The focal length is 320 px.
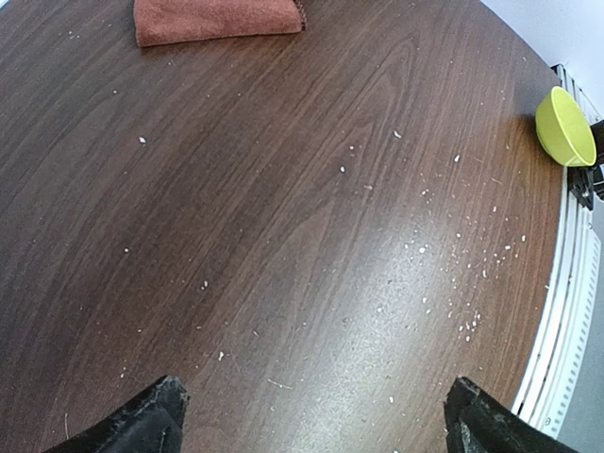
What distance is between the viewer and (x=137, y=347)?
176 mm

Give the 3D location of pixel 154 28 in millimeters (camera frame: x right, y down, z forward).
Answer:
(-126, -168, 199)

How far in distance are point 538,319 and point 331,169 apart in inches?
10.87

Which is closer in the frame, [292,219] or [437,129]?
[292,219]

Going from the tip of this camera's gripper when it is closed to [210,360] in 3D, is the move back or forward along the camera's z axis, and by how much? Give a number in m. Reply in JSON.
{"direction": "forward", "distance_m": 0.095}

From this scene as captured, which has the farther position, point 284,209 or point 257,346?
point 284,209

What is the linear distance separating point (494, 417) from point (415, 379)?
0.176 meters

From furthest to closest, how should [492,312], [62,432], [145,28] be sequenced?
[492,312] > [145,28] > [62,432]

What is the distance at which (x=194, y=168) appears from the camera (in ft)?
0.681

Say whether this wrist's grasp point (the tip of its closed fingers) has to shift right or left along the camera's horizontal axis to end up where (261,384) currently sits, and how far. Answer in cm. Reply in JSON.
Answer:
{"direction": "left", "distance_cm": 3.3}

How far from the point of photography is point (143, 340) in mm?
178

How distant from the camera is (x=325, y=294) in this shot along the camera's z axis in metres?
0.218

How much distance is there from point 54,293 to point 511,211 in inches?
16.12

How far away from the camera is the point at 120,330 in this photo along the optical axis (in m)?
0.175

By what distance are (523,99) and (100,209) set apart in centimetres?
49.6

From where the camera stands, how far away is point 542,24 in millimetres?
368

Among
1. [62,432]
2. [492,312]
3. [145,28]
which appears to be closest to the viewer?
[62,432]

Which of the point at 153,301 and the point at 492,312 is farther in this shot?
the point at 492,312

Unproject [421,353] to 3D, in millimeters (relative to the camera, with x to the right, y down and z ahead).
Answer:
(89, 93, 231)

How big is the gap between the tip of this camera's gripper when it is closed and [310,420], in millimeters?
130

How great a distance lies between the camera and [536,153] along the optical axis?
0.327 meters

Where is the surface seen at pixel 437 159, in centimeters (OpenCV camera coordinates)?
(11.7, -7.1, 27.0)

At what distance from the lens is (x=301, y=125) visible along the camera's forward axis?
237 mm

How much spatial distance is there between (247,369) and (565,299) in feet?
1.218

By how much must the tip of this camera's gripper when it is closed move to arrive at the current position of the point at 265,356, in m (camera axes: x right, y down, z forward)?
(-0.030, 0.026, 0.106)

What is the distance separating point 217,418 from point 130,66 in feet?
0.897

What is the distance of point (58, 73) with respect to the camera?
185 millimetres
